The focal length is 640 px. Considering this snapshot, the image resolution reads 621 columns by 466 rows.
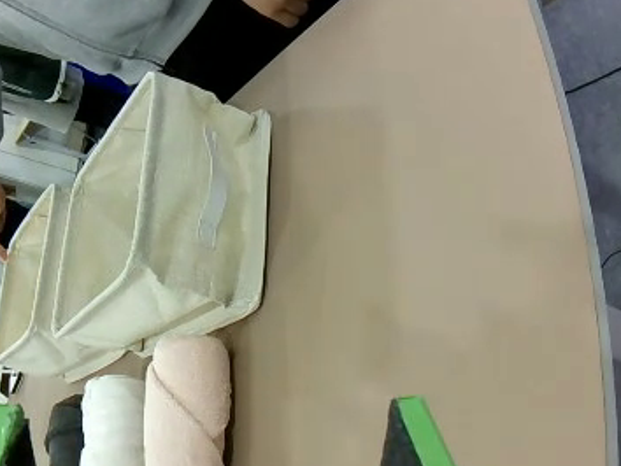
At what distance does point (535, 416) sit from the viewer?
32.4cm

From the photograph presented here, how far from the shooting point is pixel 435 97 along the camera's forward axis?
0.456 meters

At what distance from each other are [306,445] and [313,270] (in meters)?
0.142

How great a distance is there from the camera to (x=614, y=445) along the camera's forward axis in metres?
0.289

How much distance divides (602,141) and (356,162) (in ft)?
3.229

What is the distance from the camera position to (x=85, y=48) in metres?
0.729

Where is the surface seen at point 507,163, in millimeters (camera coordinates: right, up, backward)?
(125, 44, -389)

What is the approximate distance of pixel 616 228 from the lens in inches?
47.57

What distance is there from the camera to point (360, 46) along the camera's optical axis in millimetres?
548

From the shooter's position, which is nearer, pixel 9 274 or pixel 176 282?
pixel 176 282

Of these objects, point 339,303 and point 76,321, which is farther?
point 76,321

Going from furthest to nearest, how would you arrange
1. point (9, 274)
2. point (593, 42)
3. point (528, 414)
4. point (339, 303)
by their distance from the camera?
point (593, 42) → point (9, 274) → point (339, 303) → point (528, 414)

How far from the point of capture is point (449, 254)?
1.343 ft

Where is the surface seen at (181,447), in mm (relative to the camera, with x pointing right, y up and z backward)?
(-107, -183, -512)

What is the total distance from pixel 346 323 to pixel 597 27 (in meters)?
1.214

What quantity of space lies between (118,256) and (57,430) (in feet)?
0.816

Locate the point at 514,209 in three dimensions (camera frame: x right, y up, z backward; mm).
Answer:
(125, 15, -376)

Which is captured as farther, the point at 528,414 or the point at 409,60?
the point at 409,60

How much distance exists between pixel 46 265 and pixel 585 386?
2.113ft

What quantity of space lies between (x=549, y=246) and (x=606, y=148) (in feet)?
3.493

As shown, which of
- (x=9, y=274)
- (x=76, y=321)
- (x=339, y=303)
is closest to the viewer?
(x=339, y=303)

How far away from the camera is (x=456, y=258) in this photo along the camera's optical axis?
1.325 ft

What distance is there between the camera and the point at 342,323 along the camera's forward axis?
18.78 inches
